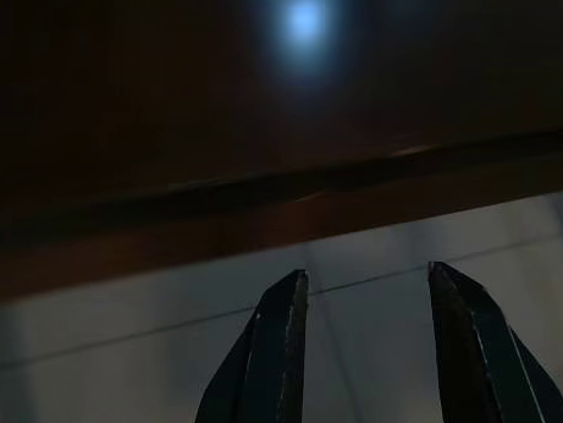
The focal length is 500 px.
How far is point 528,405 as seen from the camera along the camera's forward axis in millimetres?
67

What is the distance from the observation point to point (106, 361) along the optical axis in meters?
0.835

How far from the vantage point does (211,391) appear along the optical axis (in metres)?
0.078

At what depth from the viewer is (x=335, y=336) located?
0.810 metres

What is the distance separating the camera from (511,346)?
7.6 cm

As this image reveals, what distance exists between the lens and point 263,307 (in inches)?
3.67

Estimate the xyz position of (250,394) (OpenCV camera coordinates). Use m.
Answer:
(-0.004, 0.027, 0.073)

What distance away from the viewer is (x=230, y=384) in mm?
76

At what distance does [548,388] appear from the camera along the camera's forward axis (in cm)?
7.0

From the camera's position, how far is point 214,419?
0.234 feet
